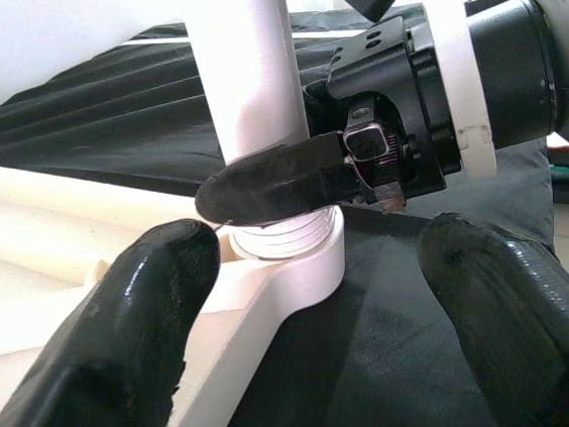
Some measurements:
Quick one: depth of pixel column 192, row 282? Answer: Maybe 0.09 metres.
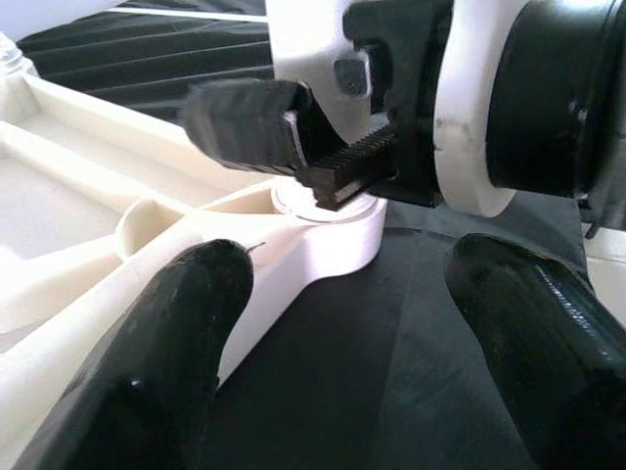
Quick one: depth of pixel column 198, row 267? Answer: Maybe 0.08 metres.
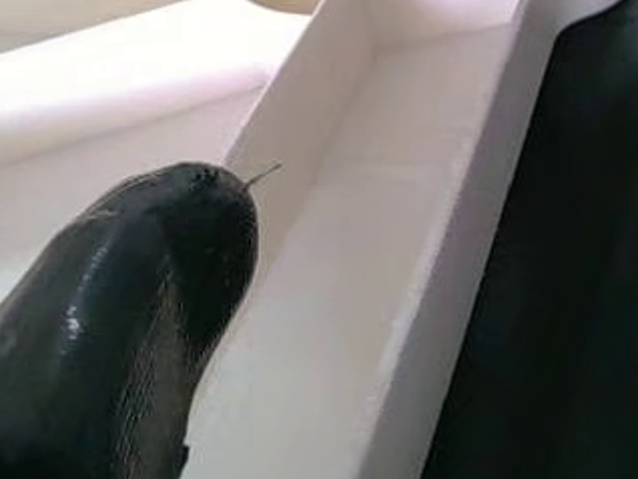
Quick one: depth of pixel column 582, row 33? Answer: Maybe 0.26 metres.
